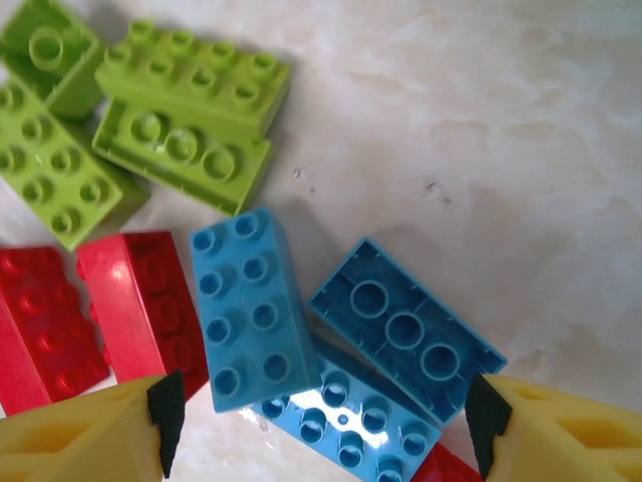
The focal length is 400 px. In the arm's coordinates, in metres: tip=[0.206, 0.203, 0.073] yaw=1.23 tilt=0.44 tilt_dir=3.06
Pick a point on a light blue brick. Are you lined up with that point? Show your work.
Light blue brick: pixel (252, 306)
Going straight down, the gripper lands at: (337, 345)
Error right in the picture ≈ -0.027 m
Error up in the picture ≈ 0.015 m
Picture right, in the arm's axes = (cos(yaw), sin(yaw)) = (cos(1.23), sin(1.23)) = (0.334, 0.942)
Picture up, in the arm's axes = (-sin(yaw), cos(yaw)) = (-0.942, 0.334)
Move = error right × picture right + error up × picture up = -0.027 × (0.334, 0.942) + 0.015 × (-0.942, 0.334) = (-0.023, -0.020) m
New position = tip + move = (0.206, 0.203) + (-0.023, -0.020) = (0.183, 0.183) m
Length of the move = √((-0.023)² + (-0.020)²) = 0.030 m
Lined up (within 0.02 m)? 0.030 ≥ 0.02, so no
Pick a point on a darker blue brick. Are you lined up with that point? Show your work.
Darker blue brick: pixel (406, 332)
Going straight down, the gripper lands at: (337, 345)
Error right in the picture ≈ 0.024 m
Error up in the picture ≈ 0.003 m
Picture right, in the arm's axes = (cos(yaw), sin(yaw)) = (cos(1.23), sin(1.23)) = (0.334, 0.942)
Picture up, in the arm's axes = (-sin(yaw), cos(yaw)) = (-0.942, 0.334)
Move = error right × picture right + error up × picture up = 0.024 × (0.334, 0.942) + 0.003 × (-0.942, 0.334) = (0.005, 0.024) m
New position = tip + move = (0.206, 0.203) + (0.005, 0.024) = (0.211, 0.227) m
Length of the move = √(0.005² + 0.024²) = 0.025 m
Lined up (within 0.02 m)? 0.025 ≥ 0.02, so no
